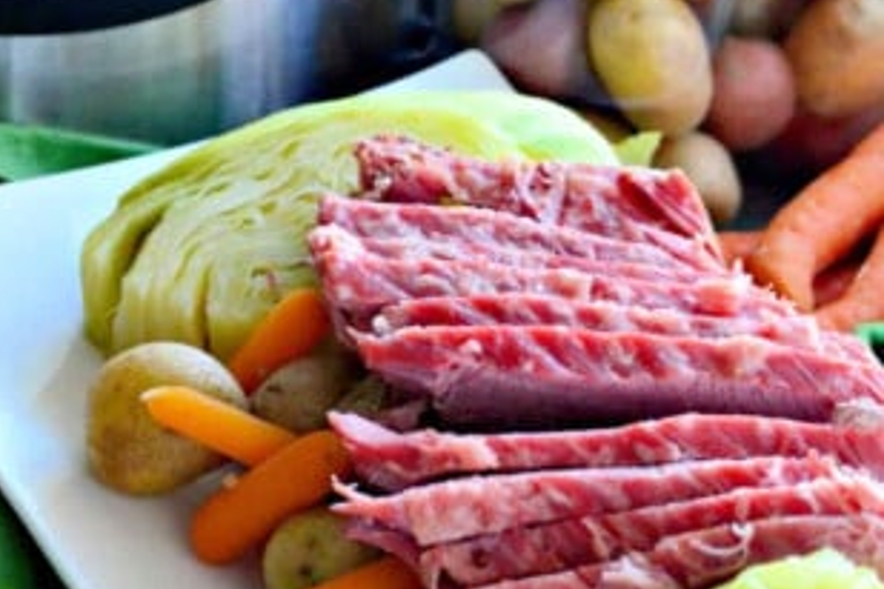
How long is the cabbage wedge at (x=270, y=204), measured along its longest visible side? A rough figure will do. -> I make the cabbage wedge at (x=270, y=204) about 15 centimetres.
How wide do my fingers need to spread to hold the baby potato at (x=133, y=424)? A rough figure will do. -> It's about 4 centimetres across.
Which object has the greater depth, the cabbage wedge at (x=270, y=204) or the corned beef slice with fat at (x=559, y=493)? -> I'd go with the cabbage wedge.
Could you estimate how far the baby potato at (x=133, y=424) is from the camera? A rough figure will do. -> It's roughly 92 centimetres from the lens.
